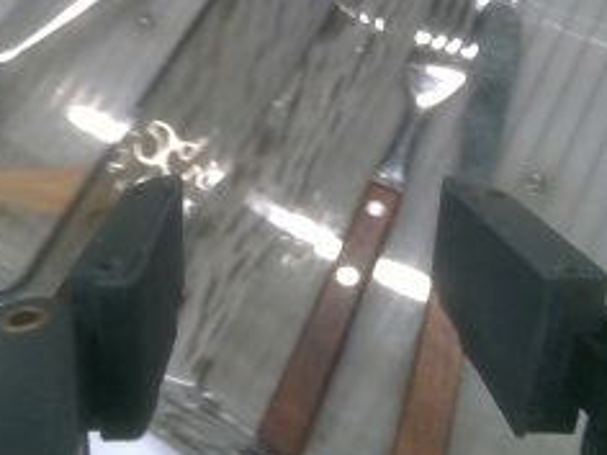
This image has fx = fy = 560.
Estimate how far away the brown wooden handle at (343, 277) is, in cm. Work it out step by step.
Real size ≈ 10.2 cm
Edges: (277, 450), (380, 184)
Size in the image = √((380 − 277)² + (450 − 184)²) = 285 px
Distance = focal length × real size / size in the image = 560 × 10.2 / 285 = 20.0 cm
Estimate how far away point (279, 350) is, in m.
0.200
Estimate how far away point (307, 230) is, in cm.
21.5
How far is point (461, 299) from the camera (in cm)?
9.0
